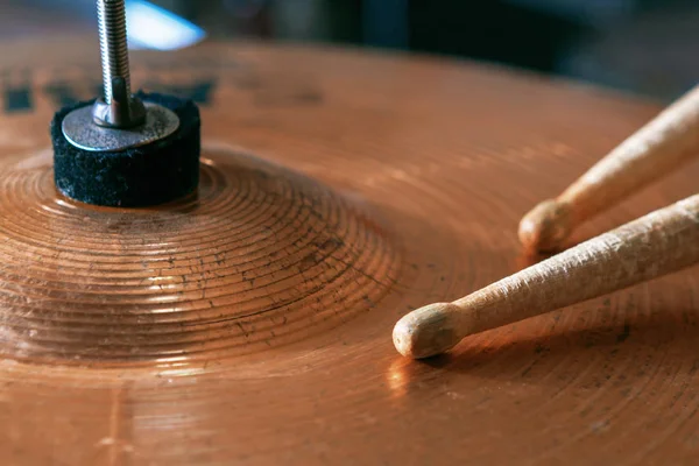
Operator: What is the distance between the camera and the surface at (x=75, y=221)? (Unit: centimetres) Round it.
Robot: roughly 27cm
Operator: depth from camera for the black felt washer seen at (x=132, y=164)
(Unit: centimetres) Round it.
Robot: roughly 26cm
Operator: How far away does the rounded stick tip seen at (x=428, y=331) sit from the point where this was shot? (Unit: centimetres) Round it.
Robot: roughly 24cm
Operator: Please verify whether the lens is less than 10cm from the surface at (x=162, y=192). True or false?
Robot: false
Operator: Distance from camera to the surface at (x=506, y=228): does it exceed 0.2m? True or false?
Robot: true
